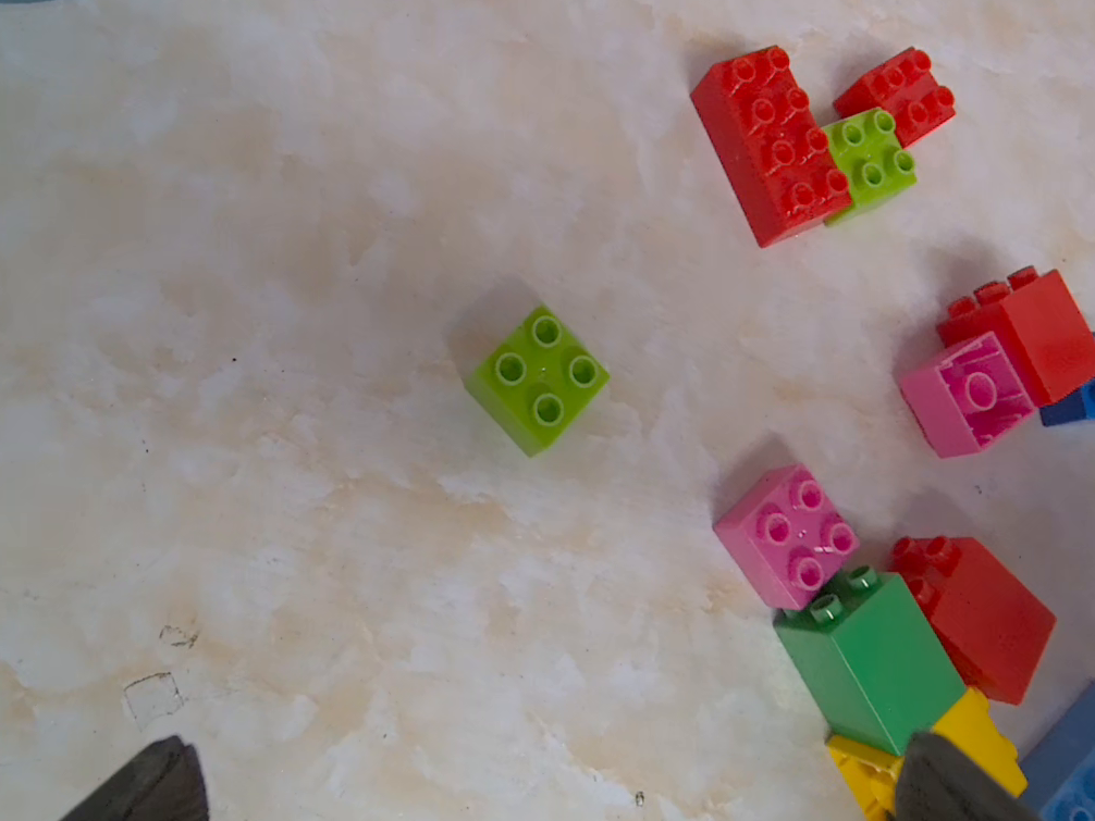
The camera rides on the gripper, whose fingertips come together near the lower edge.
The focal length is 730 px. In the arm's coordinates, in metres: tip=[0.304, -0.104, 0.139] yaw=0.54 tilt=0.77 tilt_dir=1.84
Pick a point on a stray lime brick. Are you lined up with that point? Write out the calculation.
Stray lime brick: at (536, 380)
Going straight down, the gripper lands at: (428, 676)
Error right in the picture ≈ 0.028 m
Error up in the picture ≈ 0.080 m
Picture right, in the arm's axes = (cos(yaw), sin(yaw)) = (cos(0.54), sin(0.54)) = (0.858, 0.514)
Picture up, in the arm's axes = (-sin(yaw), cos(yaw)) = (-0.514, 0.858)
Move = error right * picture right + error up * picture up = 0.028 * (0.858, 0.514) + 0.080 * (-0.514, 0.858) = (-0.017, 0.083) m
Goal = tip + move = (0.304, -0.104) + (-0.017, 0.083) = (0.287, -0.021) m
Length of the move = sqrt((-0.017)^2 + 0.083^2) = 0.085 m
Lined up (within 0.02 m)? 0.085 >= 0.02, so no
